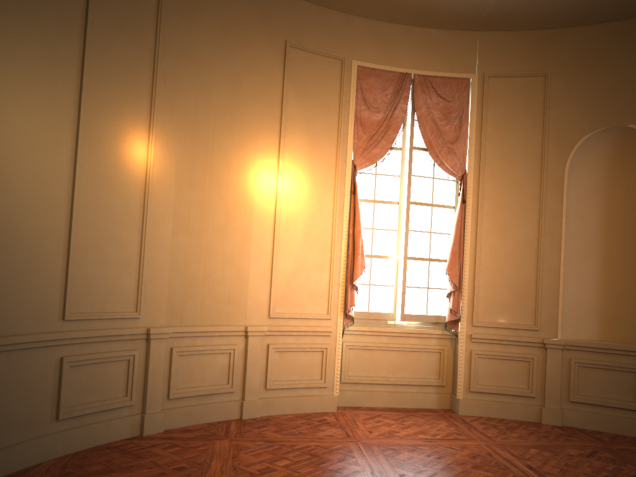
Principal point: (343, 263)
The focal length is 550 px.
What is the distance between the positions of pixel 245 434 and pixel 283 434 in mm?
332

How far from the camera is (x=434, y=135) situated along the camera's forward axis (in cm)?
611

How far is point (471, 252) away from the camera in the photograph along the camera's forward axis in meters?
6.07

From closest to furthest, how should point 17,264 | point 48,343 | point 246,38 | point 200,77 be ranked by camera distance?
point 17,264 → point 48,343 → point 200,77 → point 246,38

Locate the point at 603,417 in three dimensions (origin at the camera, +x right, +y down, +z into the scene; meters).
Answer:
(2.63, 1.55, 5.58)

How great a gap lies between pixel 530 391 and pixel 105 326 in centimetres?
425

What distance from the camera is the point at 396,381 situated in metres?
6.16

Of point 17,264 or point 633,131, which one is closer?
point 17,264

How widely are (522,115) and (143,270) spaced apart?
168 inches

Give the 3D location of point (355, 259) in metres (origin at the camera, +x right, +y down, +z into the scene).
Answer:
(0.13, -0.04, 5.78)

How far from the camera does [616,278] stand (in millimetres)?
6035

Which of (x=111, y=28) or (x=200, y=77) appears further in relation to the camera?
(x=200, y=77)

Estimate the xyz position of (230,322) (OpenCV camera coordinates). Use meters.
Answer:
(-1.08, 0.56, 5.24)

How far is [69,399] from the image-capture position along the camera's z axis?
4009mm

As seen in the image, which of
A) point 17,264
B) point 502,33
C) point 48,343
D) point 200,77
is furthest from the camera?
point 502,33

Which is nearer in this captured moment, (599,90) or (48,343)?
(48,343)

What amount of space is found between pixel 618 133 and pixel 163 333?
501 centimetres

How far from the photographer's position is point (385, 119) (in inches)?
235

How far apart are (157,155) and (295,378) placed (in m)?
2.55

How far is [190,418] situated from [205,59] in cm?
326

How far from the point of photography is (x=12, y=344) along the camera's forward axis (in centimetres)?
352

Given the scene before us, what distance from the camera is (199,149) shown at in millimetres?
4990

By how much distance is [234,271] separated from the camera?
17.3 feet
